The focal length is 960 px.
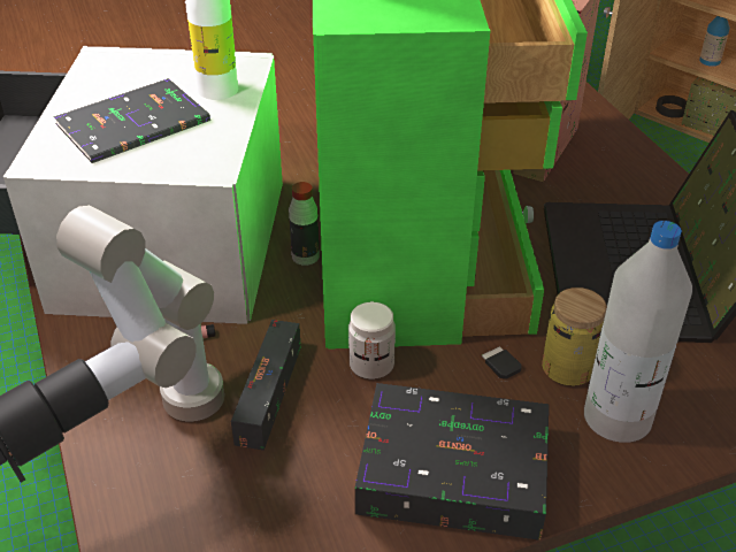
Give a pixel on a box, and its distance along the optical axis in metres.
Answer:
(454, 461), 1.131 metres

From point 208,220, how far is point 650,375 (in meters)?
0.59

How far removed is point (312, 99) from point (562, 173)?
1.675ft

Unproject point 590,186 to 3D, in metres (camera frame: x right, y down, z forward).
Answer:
(0.380, -0.152, 1.639)

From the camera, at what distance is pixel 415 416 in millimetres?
1183

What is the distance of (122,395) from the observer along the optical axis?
4.201ft

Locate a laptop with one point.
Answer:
[627, 228]

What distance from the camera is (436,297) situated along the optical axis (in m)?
1.29

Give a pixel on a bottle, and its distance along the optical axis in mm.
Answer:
(638,338), 1103 mm

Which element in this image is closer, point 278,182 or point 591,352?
point 591,352

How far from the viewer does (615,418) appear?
1.20 metres

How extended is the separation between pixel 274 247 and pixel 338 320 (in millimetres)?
253

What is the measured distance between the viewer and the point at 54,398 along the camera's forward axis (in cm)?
96.7

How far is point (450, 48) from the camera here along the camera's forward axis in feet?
3.44

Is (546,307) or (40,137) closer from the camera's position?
(40,137)

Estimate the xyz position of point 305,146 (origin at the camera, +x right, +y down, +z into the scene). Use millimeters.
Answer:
(-113, -234, 1730)

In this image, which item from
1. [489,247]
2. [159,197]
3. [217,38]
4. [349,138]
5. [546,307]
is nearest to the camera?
[349,138]

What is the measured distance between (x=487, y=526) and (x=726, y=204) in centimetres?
62.4

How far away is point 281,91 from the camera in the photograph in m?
1.88

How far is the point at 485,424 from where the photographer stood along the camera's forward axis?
117.3cm
